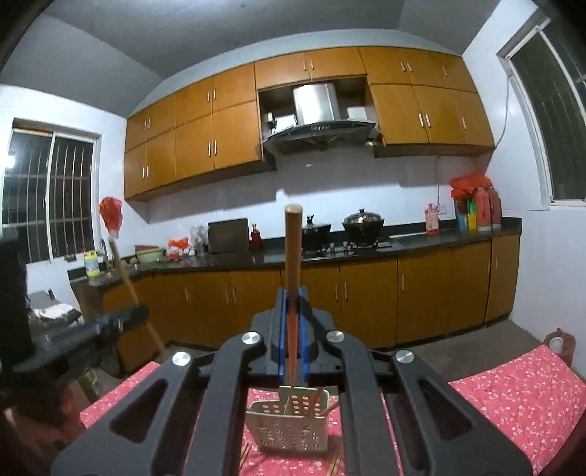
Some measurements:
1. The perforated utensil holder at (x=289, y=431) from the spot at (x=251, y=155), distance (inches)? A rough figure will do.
Approximately 65 inches.
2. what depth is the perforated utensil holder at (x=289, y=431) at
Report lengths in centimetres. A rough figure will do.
About 25 centimetres.
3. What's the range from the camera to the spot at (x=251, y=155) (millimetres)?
Around 1596 millimetres.
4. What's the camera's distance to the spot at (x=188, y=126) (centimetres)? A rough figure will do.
I'd say 167 centimetres.
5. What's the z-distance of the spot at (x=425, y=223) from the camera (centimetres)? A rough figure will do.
173 centimetres.
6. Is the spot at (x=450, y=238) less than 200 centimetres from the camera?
yes
